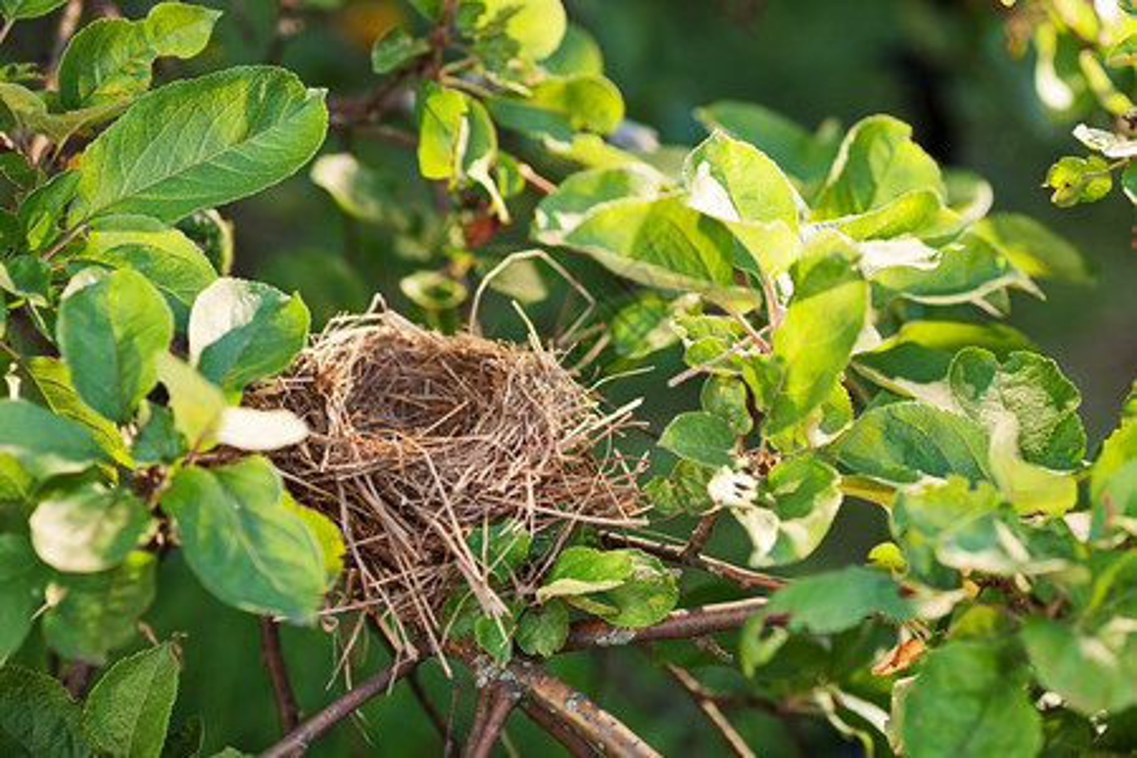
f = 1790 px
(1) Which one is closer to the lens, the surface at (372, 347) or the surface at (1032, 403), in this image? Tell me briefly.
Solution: The surface at (1032, 403) is in front.
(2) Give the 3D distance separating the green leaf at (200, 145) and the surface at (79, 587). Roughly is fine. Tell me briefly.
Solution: 14 cm
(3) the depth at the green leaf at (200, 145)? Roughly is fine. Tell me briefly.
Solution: Approximately 53 cm.
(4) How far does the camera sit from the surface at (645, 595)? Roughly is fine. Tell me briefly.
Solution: Roughly 52 cm.
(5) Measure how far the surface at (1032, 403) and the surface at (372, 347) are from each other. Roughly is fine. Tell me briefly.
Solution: ~25 cm
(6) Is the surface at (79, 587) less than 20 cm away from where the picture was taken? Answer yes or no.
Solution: no
